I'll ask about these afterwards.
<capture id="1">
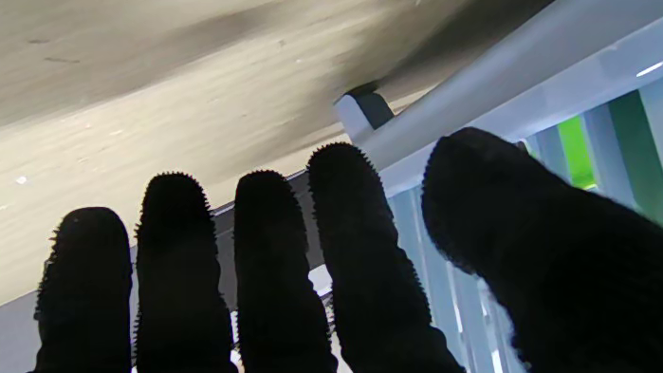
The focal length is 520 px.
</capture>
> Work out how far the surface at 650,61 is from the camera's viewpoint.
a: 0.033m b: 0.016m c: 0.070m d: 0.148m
d: 0.148m
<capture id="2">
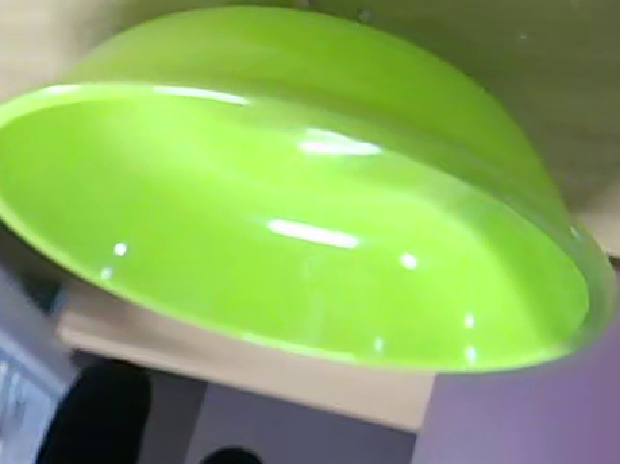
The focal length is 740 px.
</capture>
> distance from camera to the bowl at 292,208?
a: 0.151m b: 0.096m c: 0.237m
c: 0.237m
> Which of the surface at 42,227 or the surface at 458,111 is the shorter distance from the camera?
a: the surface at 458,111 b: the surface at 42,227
a: the surface at 458,111
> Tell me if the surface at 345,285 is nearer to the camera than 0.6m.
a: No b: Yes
b: Yes
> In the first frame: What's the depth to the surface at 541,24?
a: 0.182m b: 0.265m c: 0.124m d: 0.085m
a: 0.182m
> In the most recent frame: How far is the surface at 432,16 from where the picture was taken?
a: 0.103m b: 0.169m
b: 0.169m
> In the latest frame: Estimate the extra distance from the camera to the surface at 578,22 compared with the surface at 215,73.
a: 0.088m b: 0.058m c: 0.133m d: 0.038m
d: 0.038m
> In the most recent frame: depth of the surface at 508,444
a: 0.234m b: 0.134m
a: 0.234m
